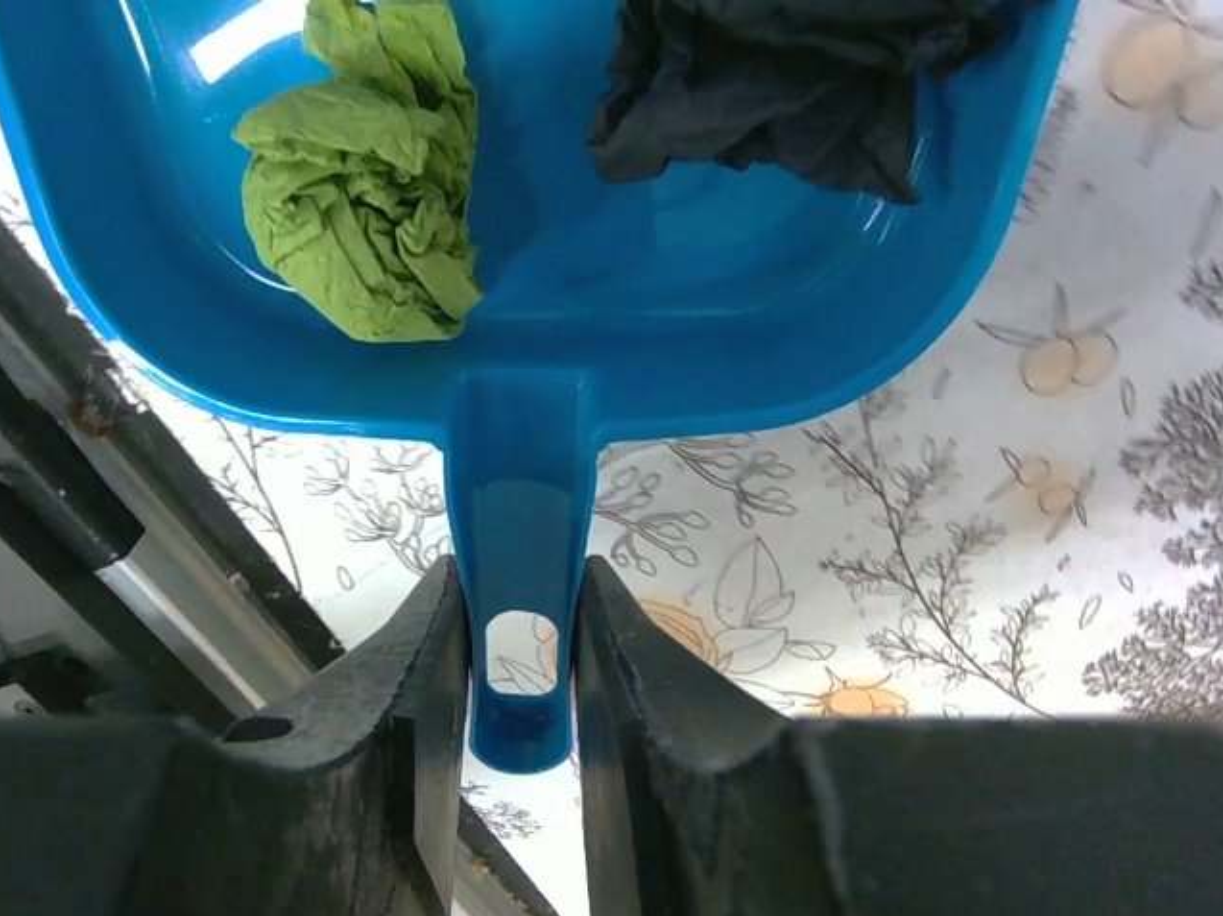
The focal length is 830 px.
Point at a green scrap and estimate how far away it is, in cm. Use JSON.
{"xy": [367, 181], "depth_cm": 9.7}
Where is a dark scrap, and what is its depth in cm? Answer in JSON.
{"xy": [780, 66], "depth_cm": 9.4}
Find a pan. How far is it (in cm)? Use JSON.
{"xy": [665, 289], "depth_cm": 12.4}
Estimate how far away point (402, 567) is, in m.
0.184
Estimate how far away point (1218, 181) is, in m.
0.123
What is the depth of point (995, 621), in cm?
17.7
